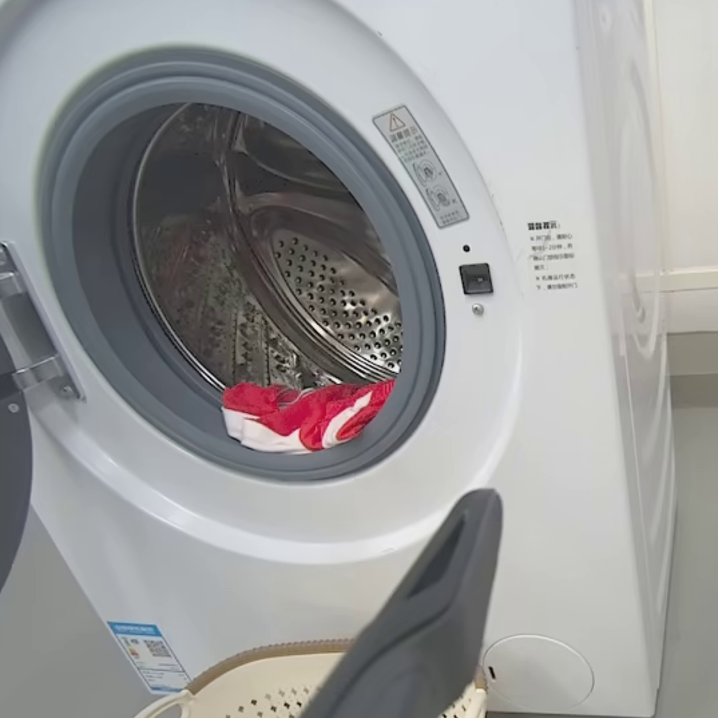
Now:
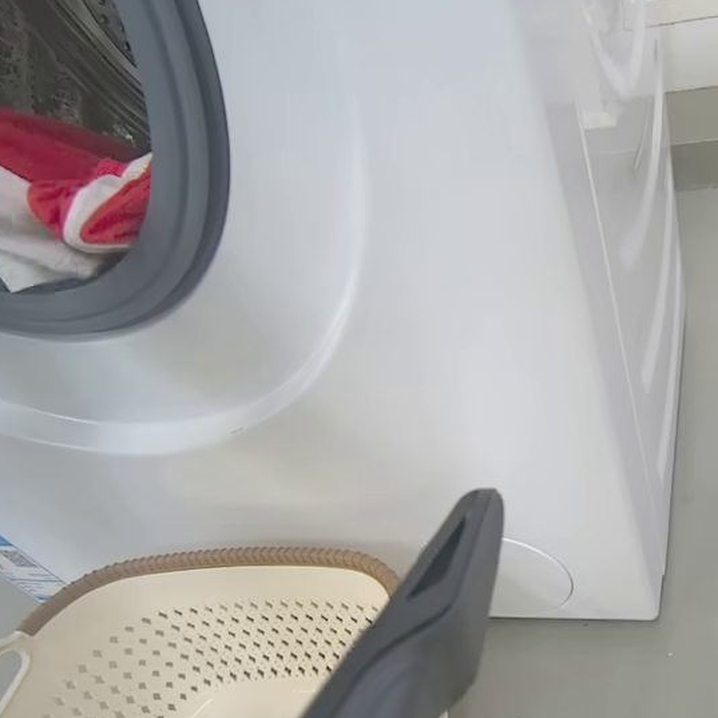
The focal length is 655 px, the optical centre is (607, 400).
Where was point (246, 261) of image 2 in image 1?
[427, 444]
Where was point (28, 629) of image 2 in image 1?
[192, 689]
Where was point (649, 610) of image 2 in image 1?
[648, 710]
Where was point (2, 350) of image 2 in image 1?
[234, 487]
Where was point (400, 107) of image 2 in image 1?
[543, 378]
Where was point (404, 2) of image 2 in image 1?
[555, 336]
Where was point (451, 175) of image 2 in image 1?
[562, 410]
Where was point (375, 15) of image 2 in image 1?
[540, 339]
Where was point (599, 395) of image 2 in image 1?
[626, 536]
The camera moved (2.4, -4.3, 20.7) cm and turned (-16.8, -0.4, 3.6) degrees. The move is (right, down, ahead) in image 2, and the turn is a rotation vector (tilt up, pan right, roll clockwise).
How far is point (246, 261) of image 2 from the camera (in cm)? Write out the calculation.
Same point in image 1: (427, 444)
Lens distortion: small
With the camera's turn undone = (427, 444) rotated by (16.8, 0.4, -3.6) degrees = (425, 261)
Disparity in x = 425 - 246 = 179 px
Pixels from centre = 425 - 607 = -182 px
Depth = (focal length * move right - pixels from centre * move ahead) / disparity = (655 * 2.4 - (-182) * 20.7) / 179 = (1572 - (-3767.4)) / 179 = 5339.4 / 179 = 29.8 cm
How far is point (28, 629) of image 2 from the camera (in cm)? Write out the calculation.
Same point in image 1: (192, 689)
Lens distortion: too large to triangulate
Depth ≈ 39.4 cm
